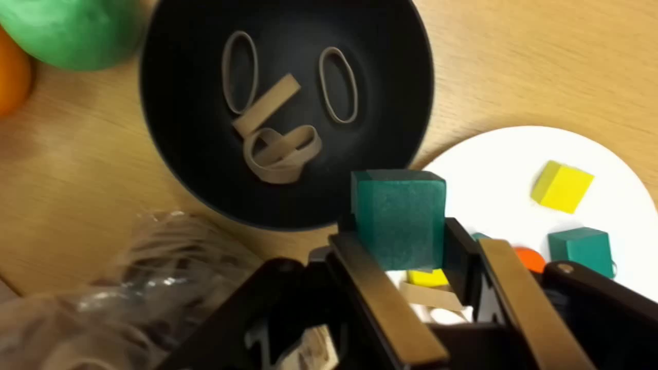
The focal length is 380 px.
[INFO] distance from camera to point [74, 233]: 287 mm
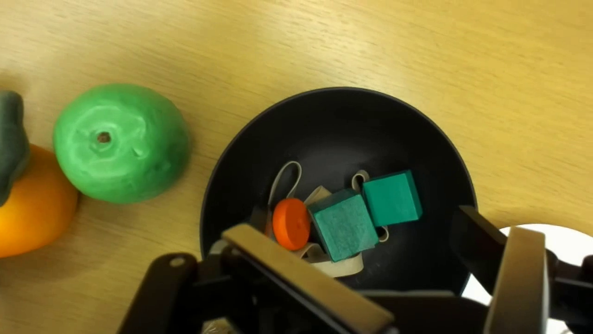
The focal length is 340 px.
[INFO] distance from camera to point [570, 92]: 285 mm
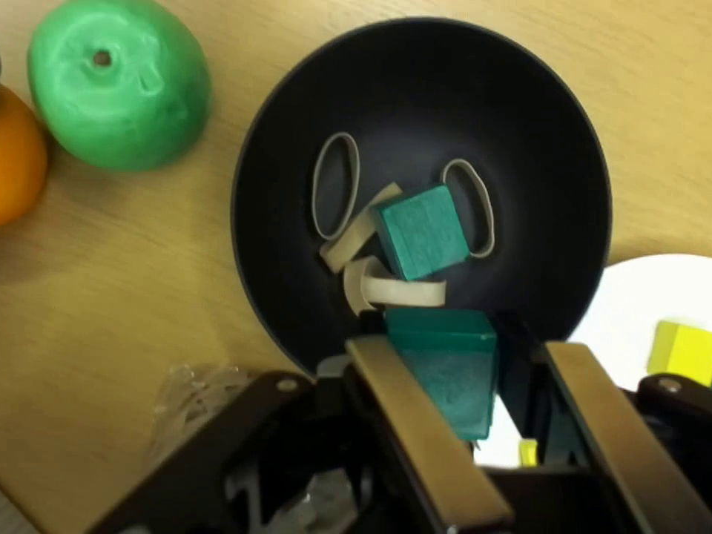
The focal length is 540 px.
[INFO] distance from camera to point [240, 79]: 293 mm
